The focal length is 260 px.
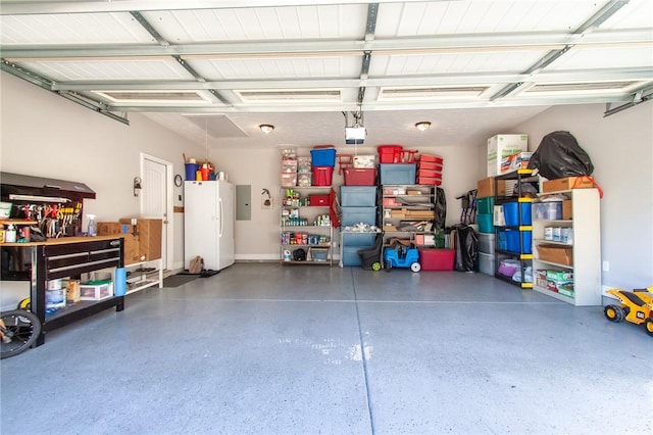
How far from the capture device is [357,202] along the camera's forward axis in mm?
6043

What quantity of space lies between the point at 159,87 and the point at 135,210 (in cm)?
230

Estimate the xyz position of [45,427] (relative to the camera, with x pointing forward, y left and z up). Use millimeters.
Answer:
(1433, 1536, -1146)

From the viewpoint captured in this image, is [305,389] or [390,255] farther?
[390,255]

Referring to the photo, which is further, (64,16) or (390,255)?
(390,255)

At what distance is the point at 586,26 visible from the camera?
76.7 inches

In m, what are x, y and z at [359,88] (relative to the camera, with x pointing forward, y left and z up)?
(2.93, -0.37, 1.44)

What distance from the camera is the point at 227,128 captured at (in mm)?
4953

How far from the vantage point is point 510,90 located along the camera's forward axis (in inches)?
117

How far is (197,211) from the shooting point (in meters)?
5.39

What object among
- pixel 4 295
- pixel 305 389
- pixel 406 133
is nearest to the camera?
pixel 305 389

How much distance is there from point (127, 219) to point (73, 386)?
2.76 meters

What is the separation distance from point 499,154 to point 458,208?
6.13 ft

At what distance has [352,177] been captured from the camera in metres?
6.06

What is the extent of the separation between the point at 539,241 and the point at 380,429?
163 inches

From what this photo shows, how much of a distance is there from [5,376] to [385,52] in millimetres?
3795

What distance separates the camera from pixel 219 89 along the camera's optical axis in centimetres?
286

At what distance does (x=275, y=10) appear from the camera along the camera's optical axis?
6.07ft

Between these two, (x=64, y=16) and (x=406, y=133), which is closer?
(x=64, y=16)

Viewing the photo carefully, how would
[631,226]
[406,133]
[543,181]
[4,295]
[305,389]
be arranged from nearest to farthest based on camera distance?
[305,389]
[4,295]
[631,226]
[543,181]
[406,133]

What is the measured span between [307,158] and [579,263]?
510 cm

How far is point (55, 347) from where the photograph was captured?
2312mm

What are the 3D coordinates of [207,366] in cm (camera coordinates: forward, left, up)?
(202, 92, -114)
